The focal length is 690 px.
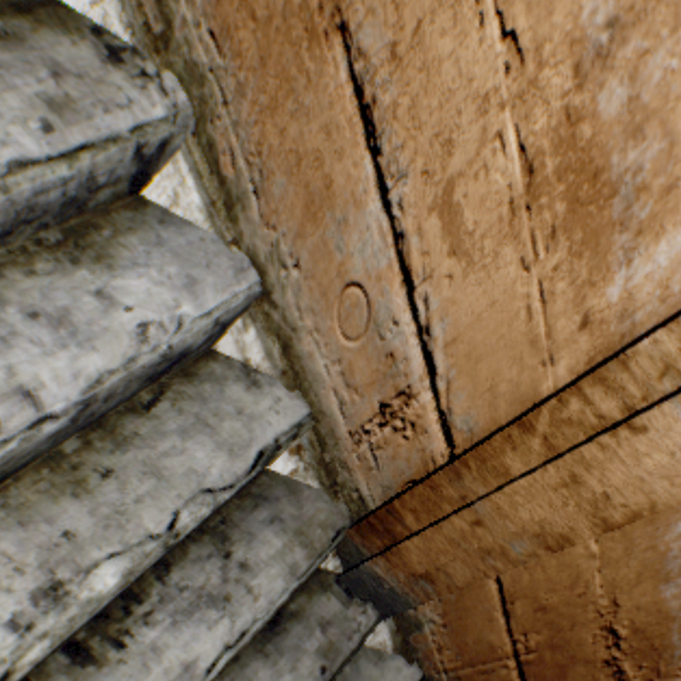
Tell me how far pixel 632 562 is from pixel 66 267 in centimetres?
110

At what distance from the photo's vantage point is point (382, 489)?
153 centimetres

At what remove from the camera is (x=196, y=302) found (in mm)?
1341

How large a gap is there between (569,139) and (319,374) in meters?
0.72

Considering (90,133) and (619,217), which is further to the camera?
(90,133)

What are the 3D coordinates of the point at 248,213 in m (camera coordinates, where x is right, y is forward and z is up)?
(-0.15, 1.37, 0.21)

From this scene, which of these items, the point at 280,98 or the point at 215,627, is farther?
the point at 215,627

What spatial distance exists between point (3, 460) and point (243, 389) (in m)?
0.49

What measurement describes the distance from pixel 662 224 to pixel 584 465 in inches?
15.4

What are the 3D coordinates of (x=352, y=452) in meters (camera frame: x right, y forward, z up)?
(0.03, 1.53, -0.25)

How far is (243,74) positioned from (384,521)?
89 cm

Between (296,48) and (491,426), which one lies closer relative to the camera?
(296,48)

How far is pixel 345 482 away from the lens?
5.28ft

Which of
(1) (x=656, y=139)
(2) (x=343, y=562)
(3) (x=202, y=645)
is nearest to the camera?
(1) (x=656, y=139)

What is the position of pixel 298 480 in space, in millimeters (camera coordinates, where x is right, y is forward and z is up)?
(-93, 1635, -336)

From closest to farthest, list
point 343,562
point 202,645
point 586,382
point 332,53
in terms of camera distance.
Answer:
point 586,382 → point 332,53 → point 202,645 → point 343,562

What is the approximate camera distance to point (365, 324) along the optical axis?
132 cm

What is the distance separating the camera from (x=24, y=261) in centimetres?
123

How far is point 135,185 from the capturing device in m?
1.36

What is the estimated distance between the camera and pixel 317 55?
112 centimetres

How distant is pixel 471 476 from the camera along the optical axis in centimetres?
128

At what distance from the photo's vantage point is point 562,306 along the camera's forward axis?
1.03 meters

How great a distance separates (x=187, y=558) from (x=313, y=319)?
1.81 feet
